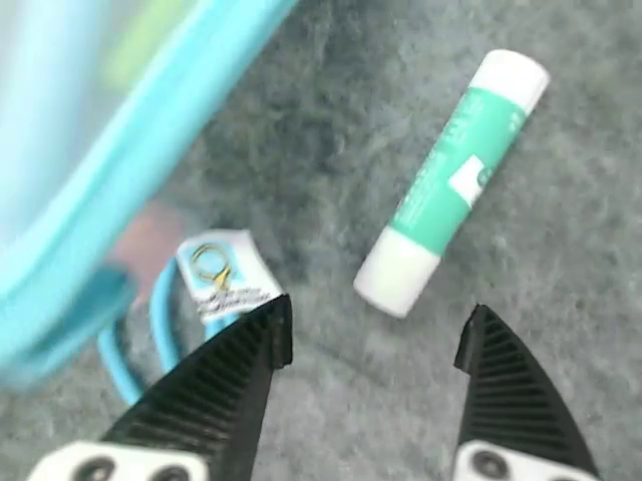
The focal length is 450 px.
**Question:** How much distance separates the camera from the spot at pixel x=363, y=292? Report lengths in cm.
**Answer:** 14 cm.

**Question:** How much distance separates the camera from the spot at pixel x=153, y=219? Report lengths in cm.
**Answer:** 15 cm.

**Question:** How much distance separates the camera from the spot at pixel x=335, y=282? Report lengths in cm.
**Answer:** 16 cm.

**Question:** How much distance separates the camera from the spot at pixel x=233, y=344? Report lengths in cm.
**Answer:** 11 cm.

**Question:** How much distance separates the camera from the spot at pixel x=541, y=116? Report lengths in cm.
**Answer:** 15 cm.

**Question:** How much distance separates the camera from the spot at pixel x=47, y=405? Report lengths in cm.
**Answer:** 16 cm.

